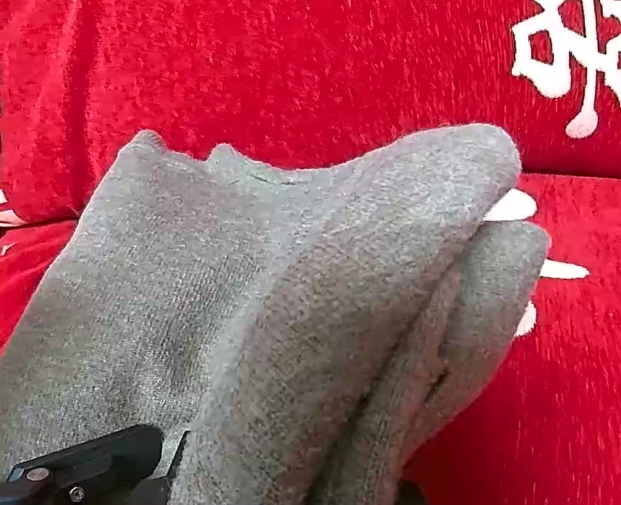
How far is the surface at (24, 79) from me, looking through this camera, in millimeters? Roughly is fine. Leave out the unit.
493
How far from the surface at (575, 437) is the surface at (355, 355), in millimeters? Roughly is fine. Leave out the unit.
174
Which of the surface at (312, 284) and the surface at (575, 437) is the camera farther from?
surface at (575, 437)
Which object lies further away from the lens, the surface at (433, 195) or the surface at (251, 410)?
surface at (433, 195)
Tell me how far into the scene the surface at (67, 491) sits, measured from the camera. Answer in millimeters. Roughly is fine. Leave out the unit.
96
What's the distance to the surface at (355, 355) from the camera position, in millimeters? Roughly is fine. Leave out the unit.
81
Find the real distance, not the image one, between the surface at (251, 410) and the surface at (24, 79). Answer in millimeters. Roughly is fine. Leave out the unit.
627
